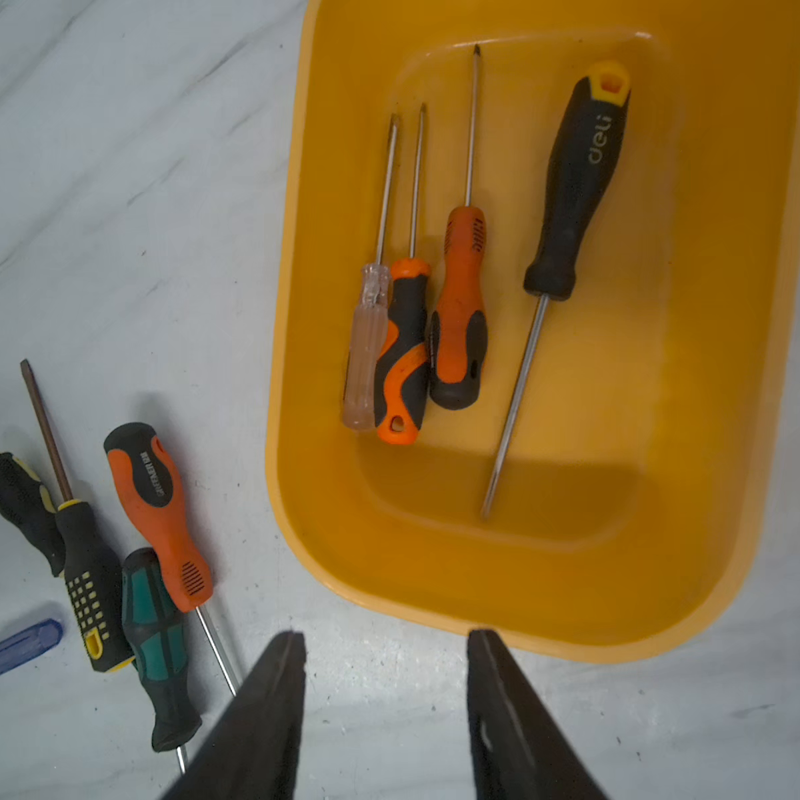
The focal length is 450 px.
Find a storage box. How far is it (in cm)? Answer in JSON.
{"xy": [768, 346], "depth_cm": 12.9}
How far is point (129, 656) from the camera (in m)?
0.250
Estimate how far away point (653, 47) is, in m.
0.190
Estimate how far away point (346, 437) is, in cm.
22.1
